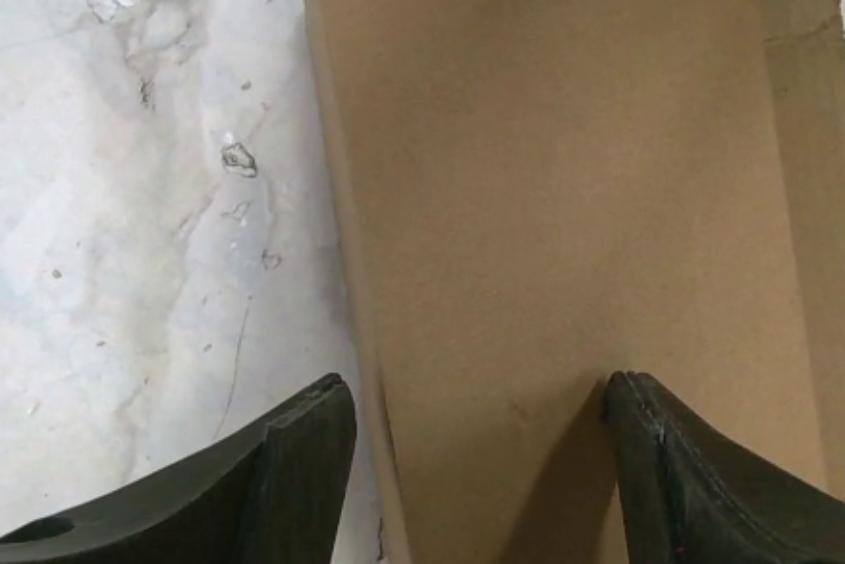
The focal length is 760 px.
1. Looking down from my wrist, is the plain brown cardboard box at pixel (560, 169) off to my left?
no
2. Along the approach axis only, how far from the fingertips to the plain brown cardboard box at pixel (560, 169) in centimetres? Number only.
3.2
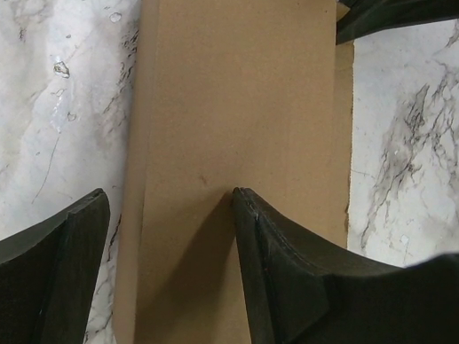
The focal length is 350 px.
3. Looking down from my wrist, is the plain brown cardboard box at pixel (241, 104) off to my left?
no
4. Along the approach axis only, how far from the fingertips to the plain brown cardboard box at pixel (241, 104) in centimetres? Number only.
3.2
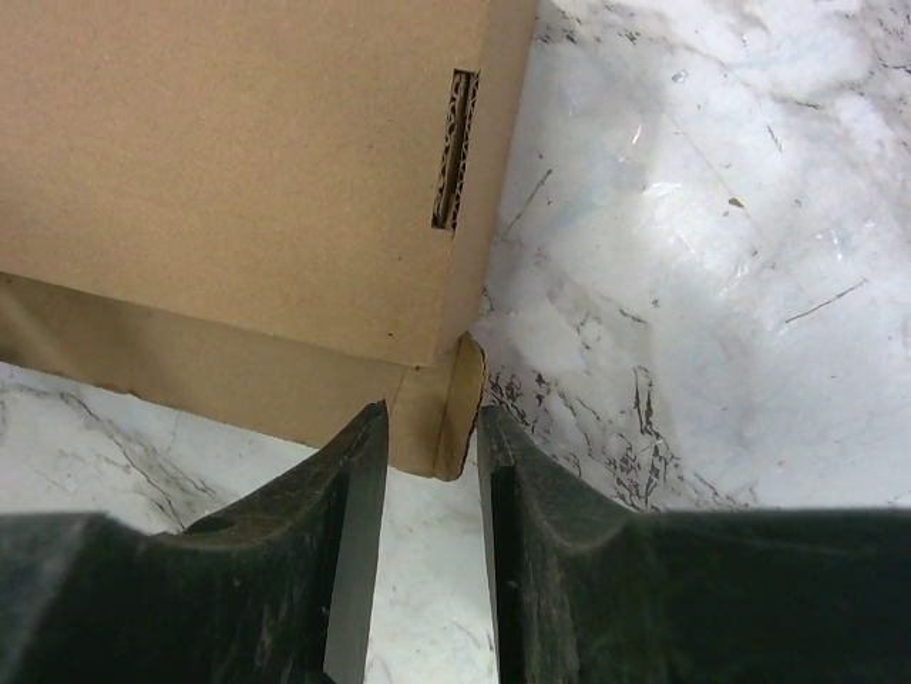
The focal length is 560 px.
5. Looking down from my wrist, is the plain brown cardboard box at pixel (251, 191) off to my left?
yes
6. Along the approach axis only, how far from the fingertips to the plain brown cardboard box at pixel (251, 191) in centimetres? Number only.
2.2
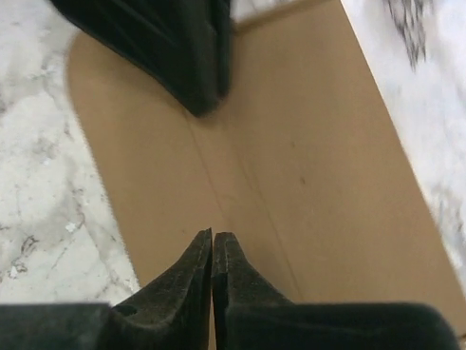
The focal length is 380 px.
7. Looking down from my wrist, is the plain brown cardboard box at pixel (298, 168) off to my left?
no
8. Along the approach axis only, how far from the fingertips to the plain brown cardboard box at pixel (298, 168) in centimetres? Number only.
3.8
